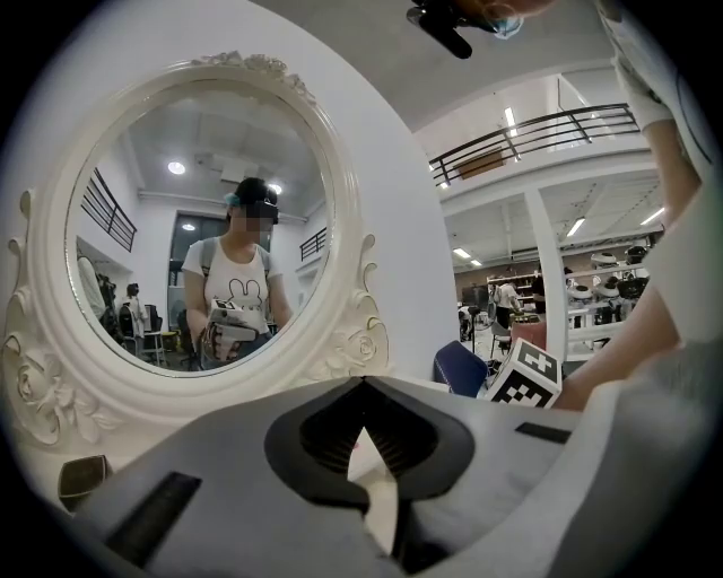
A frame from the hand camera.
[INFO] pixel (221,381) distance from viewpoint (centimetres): 14.8
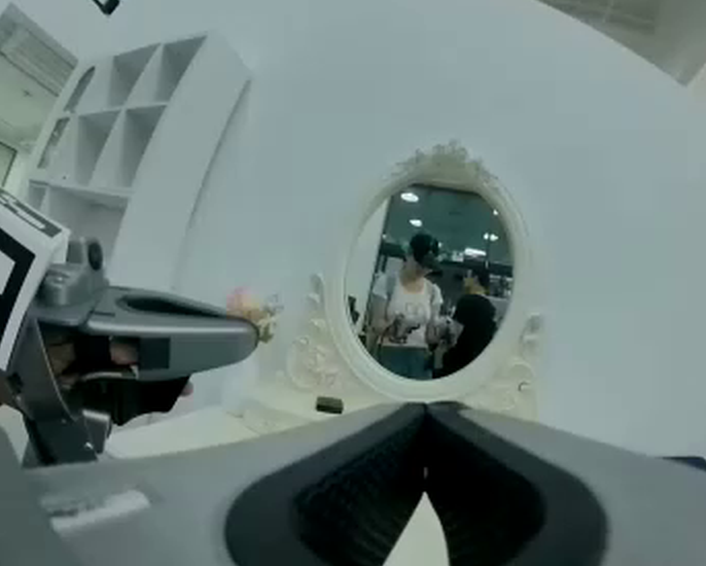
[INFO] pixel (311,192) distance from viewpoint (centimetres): 93.6
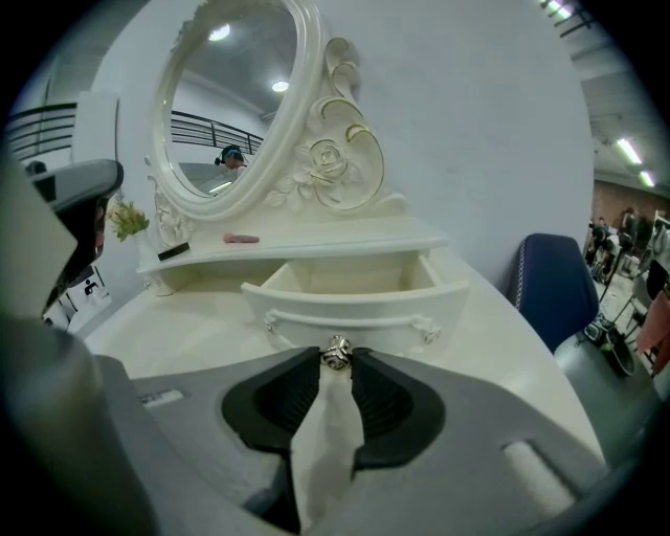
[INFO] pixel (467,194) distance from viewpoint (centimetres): 22.1
